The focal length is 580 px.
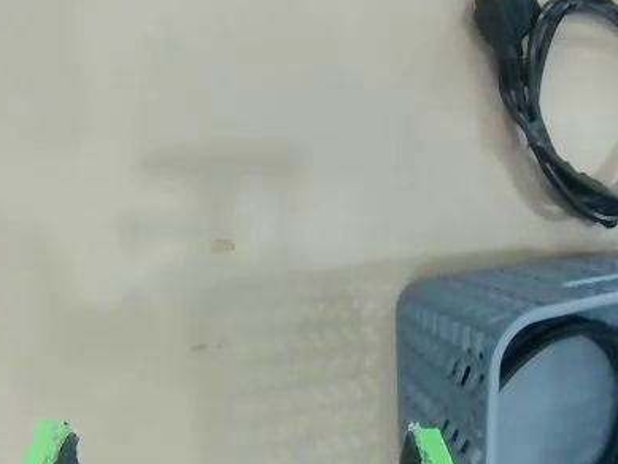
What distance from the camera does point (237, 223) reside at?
31.1cm

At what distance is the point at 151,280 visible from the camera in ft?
1.00

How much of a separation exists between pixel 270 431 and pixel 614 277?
0.21 meters

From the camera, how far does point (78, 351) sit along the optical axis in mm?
297

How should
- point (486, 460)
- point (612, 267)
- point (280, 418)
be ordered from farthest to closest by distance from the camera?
point (280, 418)
point (612, 267)
point (486, 460)

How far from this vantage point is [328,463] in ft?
1.10

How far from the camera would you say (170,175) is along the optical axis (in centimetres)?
30.1

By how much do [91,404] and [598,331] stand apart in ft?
1.07

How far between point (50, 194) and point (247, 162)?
0.11 metres

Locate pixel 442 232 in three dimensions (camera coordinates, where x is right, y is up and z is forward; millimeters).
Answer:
(80, 0, 339)

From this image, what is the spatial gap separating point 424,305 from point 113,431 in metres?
0.19

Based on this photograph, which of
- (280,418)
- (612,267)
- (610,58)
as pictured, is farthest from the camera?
(610,58)

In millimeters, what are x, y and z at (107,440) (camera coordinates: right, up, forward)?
(-117, -120, 304)

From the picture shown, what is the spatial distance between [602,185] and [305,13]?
0.21 meters

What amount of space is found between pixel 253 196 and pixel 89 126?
0.10 metres

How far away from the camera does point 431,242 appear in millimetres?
338

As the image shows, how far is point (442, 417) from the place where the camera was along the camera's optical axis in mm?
273

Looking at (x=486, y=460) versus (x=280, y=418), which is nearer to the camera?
(x=486, y=460)

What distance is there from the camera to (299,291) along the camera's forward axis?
32.2 centimetres

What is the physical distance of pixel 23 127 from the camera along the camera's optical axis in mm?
281

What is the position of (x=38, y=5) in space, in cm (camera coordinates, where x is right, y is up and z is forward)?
(-14.6, 12.7, 27.7)

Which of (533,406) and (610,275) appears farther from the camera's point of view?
(533,406)

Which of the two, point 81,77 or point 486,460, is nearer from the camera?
point 486,460
